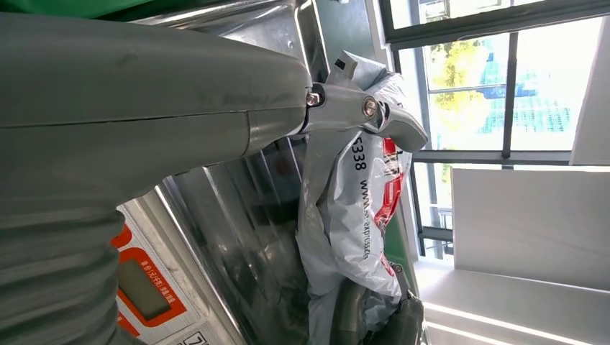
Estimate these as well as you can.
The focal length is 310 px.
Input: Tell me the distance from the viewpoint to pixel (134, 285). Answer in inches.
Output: 7.5 in
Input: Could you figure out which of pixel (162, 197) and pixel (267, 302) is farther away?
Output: Pixel (267, 302)
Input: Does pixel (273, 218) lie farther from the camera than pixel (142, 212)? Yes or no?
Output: Yes
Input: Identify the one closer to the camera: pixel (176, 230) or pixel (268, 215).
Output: Pixel (176, 230)
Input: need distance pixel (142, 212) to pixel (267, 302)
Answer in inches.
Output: 5.8 in
